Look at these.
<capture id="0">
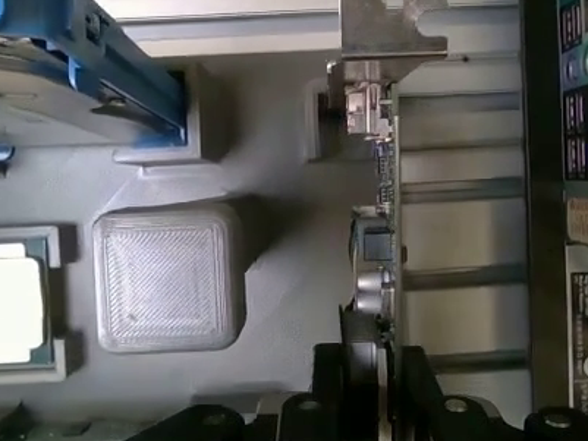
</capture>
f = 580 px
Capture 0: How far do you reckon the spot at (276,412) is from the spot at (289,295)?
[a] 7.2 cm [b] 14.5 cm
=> b
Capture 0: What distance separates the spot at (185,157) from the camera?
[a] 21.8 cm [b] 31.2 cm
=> a
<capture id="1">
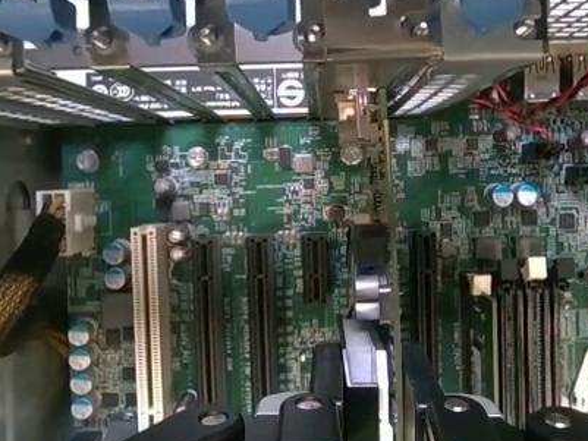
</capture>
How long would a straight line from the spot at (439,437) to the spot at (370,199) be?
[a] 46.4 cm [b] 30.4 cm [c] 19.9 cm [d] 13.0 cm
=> d
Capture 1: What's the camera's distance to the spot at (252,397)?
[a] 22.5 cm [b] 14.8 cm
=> a
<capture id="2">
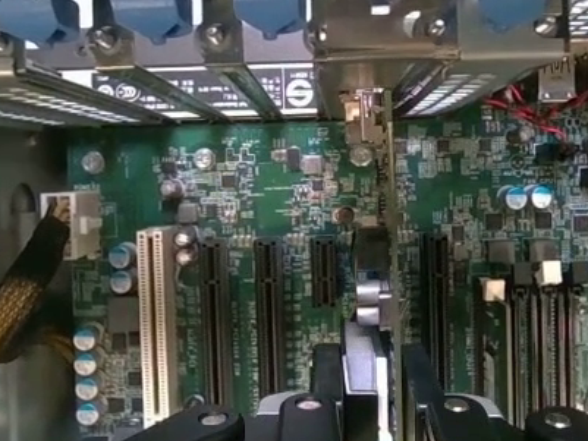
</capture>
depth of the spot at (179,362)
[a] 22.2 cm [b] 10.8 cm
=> a
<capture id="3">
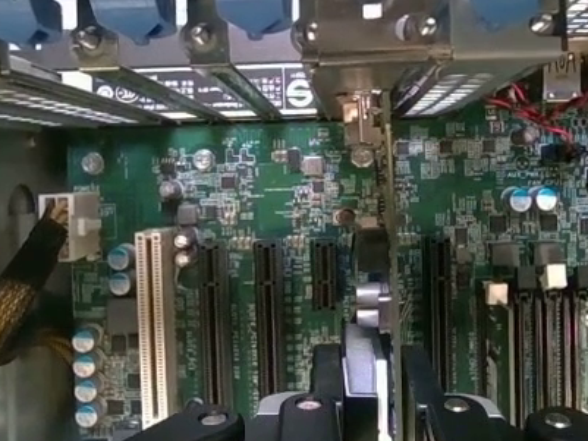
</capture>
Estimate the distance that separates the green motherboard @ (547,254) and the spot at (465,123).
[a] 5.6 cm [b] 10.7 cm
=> a
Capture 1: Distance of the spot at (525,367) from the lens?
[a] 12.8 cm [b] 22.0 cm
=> b
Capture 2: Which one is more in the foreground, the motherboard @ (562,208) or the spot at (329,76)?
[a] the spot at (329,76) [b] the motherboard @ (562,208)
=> a
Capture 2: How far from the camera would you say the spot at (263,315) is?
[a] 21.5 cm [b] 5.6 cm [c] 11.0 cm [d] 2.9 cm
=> a
